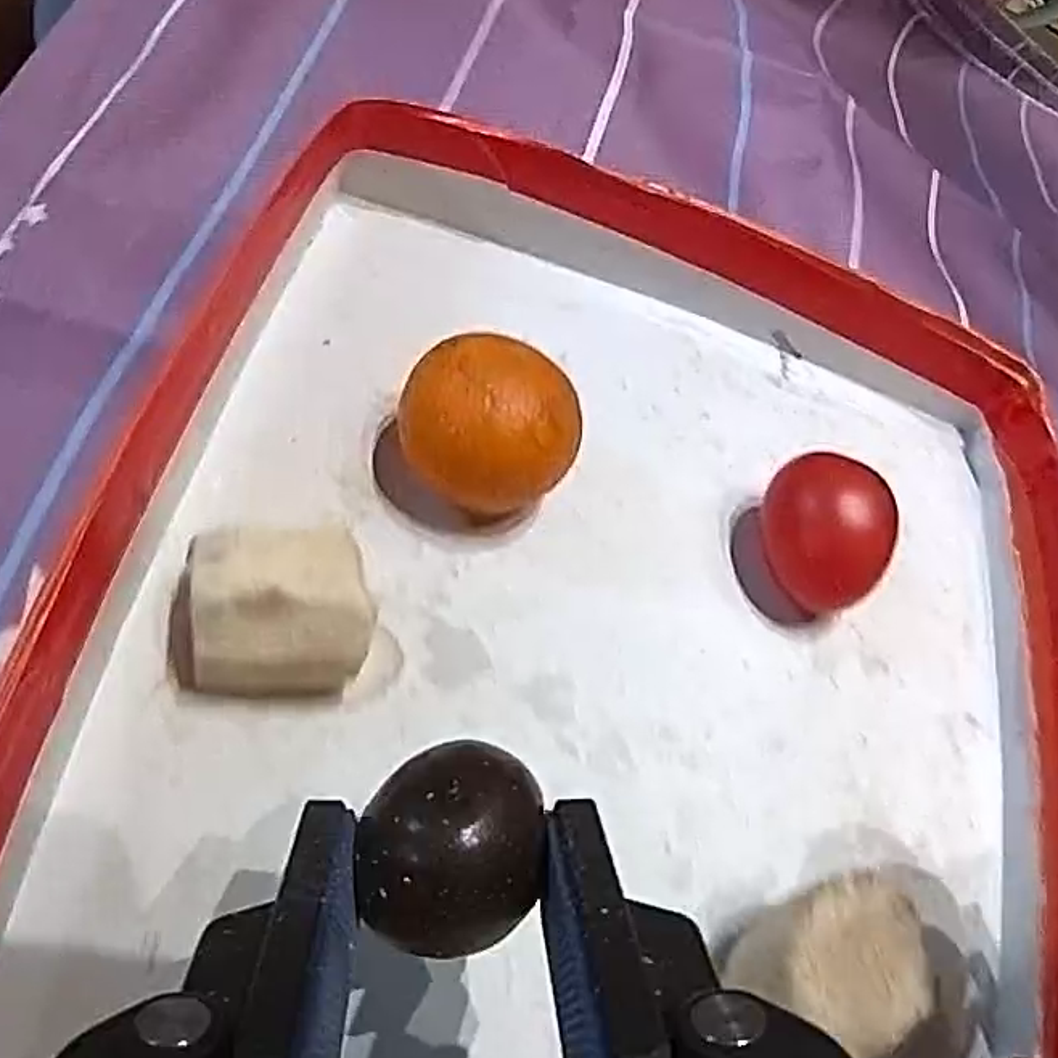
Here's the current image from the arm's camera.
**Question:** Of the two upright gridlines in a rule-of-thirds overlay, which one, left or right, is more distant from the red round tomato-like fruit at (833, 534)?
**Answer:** left

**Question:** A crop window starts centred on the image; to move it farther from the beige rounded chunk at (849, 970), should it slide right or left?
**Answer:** left

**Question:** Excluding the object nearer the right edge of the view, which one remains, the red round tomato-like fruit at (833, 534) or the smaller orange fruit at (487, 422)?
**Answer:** the smaller orange fruit

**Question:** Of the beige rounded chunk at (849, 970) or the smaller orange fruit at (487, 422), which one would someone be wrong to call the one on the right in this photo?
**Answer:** the smaller orange fruit

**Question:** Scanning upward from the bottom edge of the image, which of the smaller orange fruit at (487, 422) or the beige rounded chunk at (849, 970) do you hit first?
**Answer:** the beige rounded chunk

